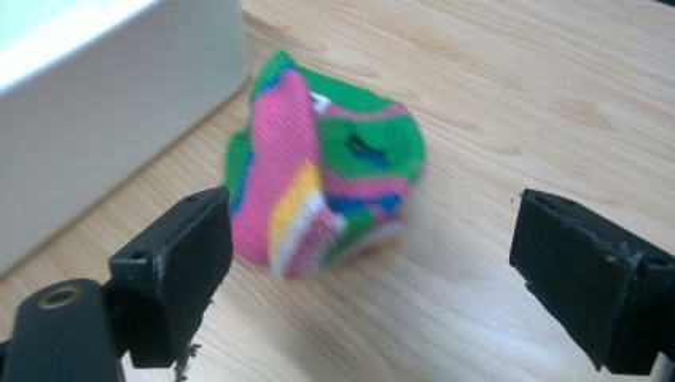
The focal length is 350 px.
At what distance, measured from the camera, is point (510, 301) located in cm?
18.8

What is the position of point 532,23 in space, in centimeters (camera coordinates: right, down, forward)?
(18.1, -15.5, 31.7)

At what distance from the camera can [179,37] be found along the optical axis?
0.191 meters

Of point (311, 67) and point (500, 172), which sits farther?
point (311, 67)

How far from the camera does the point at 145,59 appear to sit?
18.2cm

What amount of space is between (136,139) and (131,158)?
0.014 metres

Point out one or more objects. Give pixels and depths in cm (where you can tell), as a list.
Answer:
- sock [327, 183]
- bin wall [96, 102]: 17.3 cm

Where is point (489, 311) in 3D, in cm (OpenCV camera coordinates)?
(8.2, 6.5, 18.5)

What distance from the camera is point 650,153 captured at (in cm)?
24.4

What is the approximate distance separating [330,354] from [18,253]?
0.177 meters

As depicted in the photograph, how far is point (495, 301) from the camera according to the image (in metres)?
0.188

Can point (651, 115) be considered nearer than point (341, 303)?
No

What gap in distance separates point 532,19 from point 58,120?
37.3 centimetres

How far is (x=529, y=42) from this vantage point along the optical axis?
0.303 m

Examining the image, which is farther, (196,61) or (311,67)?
(311,67)

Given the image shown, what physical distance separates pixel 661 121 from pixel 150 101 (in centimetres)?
36.0

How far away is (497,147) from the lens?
0.792 feet

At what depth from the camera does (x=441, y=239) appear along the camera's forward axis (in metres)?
0.205
